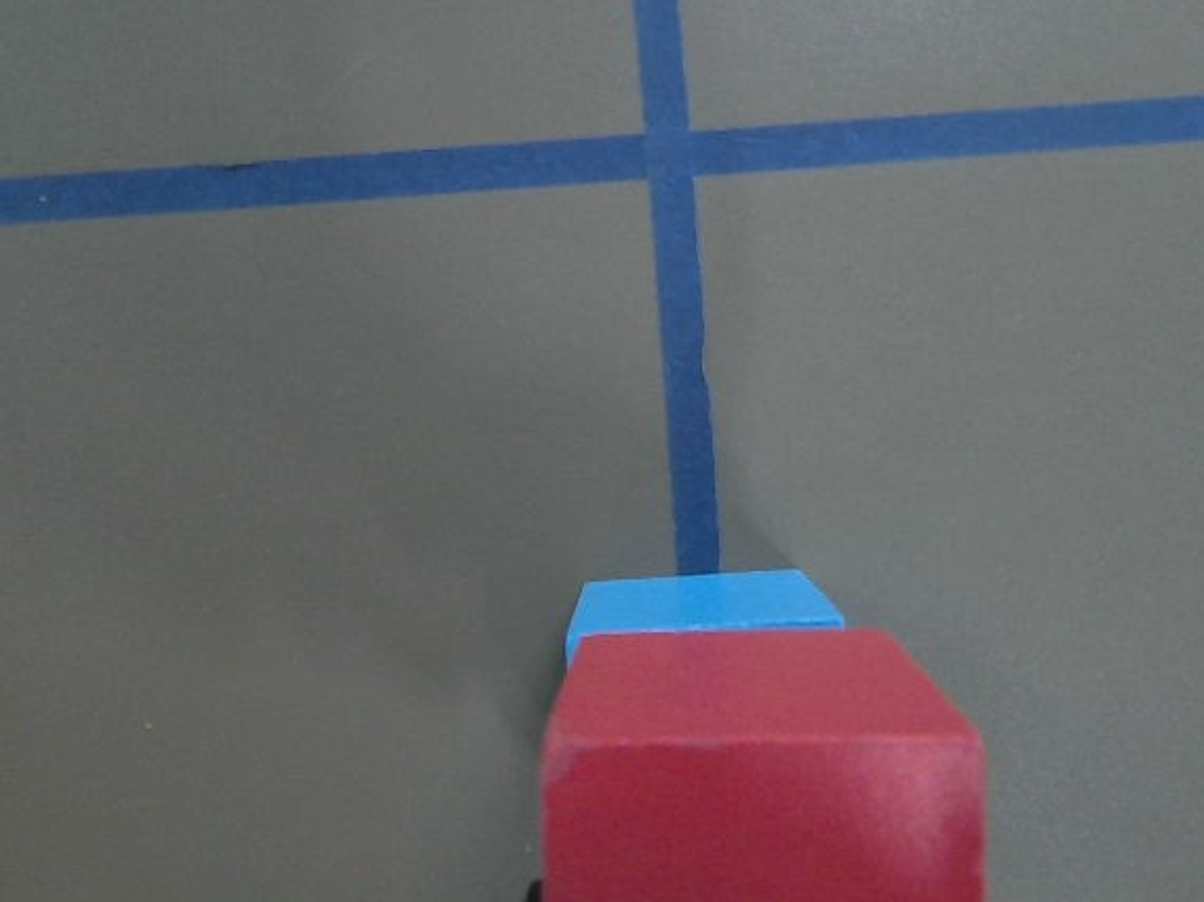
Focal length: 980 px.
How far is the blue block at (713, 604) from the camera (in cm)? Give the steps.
Real size ~ 4.9 cm
Edge pixels: (570, 623), (819, 591)
Size in the image = sqrt((819 - 570)**2 + (623 - 591)**2) = 251 px
Distance from the camera = focal length * real size / size in the image = 980 * 4.9 / 251 = 19.1 cm
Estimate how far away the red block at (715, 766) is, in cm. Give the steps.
Real size ~ 4.9 cm
Edge pixels: (542, 766), (981, 766)
Size in the image = 981 - 542 = 439 px
Distance from the camera = focal length * real size / size in the image = 980 * 4.9 / 439 = 10.9 cm
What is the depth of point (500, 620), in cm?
21.6
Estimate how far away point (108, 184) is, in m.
0.213
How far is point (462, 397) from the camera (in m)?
0.215
